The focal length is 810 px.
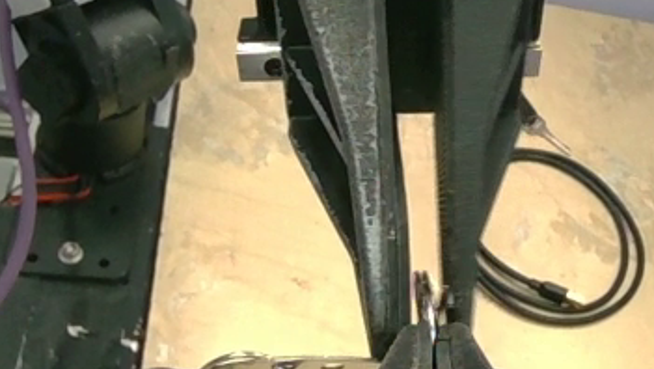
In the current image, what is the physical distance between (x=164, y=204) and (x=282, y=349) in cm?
13.0

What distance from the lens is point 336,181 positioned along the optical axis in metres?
0.19

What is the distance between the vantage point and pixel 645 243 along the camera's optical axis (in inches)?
24.45

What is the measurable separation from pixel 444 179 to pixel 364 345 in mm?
382

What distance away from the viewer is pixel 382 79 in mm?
154

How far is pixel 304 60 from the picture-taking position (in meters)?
0.19

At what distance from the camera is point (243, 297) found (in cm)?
53.2

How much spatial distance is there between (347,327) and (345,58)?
15.52 inches

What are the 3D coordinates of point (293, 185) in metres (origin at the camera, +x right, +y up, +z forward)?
(-0.022, 0.000, 0.593)

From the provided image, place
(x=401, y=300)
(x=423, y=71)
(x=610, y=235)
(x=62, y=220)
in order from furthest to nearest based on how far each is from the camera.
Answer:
(x=610, y=235) → (x=62, y=220) → (x=423, y=71) → (x=401, y=300)

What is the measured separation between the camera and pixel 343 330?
528 mm

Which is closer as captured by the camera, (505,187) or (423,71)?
(423,71)

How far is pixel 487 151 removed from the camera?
16.1 cm

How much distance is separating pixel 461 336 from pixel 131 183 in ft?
1.50

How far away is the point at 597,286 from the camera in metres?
0.59

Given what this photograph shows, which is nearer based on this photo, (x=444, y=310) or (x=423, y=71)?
(x=444, y=310)

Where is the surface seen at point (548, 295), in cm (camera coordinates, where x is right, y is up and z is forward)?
(15.9, -8.0, 56.7)
